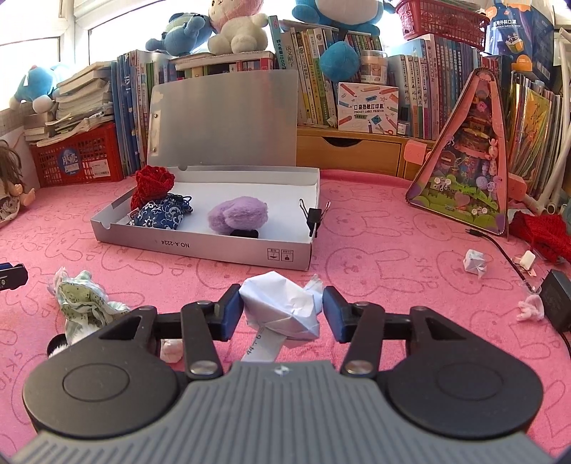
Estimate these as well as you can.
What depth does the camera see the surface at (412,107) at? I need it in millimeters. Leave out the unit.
438
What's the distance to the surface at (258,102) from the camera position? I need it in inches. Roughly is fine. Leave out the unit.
18
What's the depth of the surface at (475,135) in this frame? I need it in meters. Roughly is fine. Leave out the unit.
0.30
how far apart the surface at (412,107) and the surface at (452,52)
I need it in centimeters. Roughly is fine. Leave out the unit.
17
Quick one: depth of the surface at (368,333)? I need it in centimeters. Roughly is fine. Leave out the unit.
7
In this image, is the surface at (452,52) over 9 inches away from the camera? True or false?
True.
